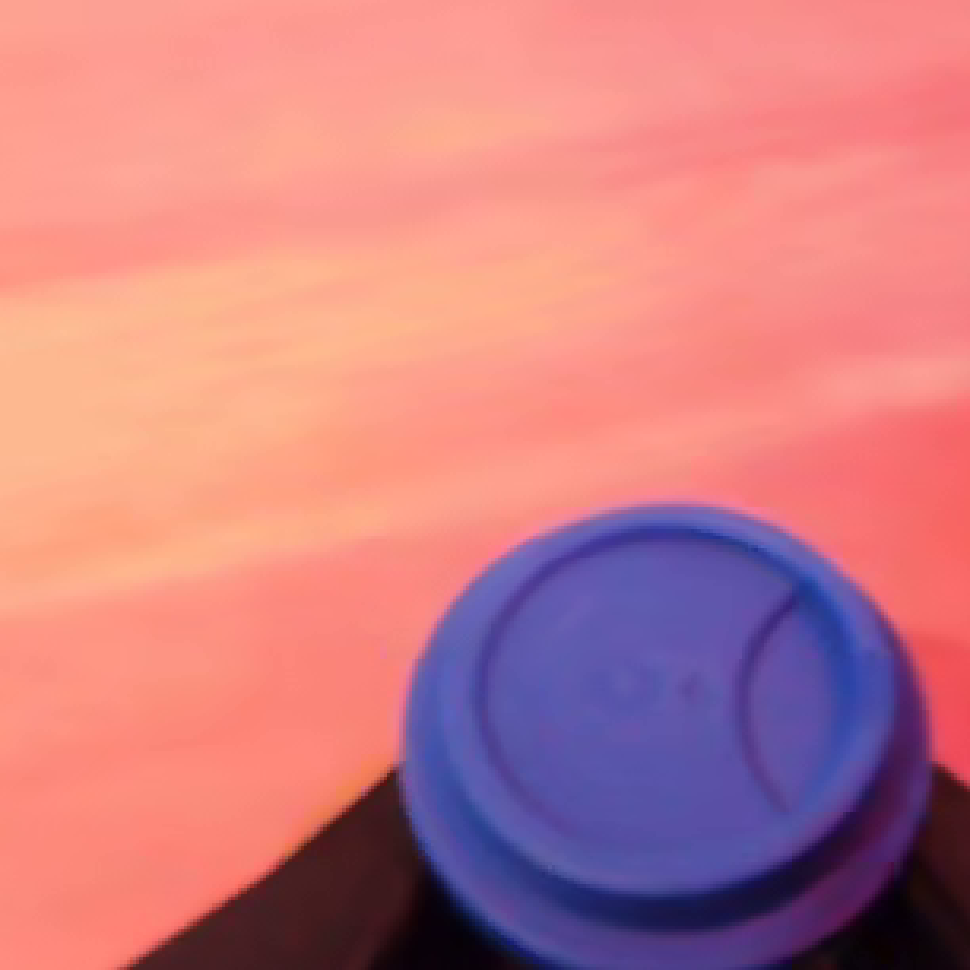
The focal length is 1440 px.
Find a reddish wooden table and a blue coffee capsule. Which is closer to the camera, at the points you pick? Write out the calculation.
Reddish wooden table: at (210, 283), depth ≈ 17.6 cm
Blue coffee capsule: at (664, 727), depth ≈ 9.0 cm
Comparison: 9.0 < 17.6
Closer to the camera: blue coffee capsule
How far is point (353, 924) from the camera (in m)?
0.090
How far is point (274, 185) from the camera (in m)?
0.188
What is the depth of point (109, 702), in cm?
13.8
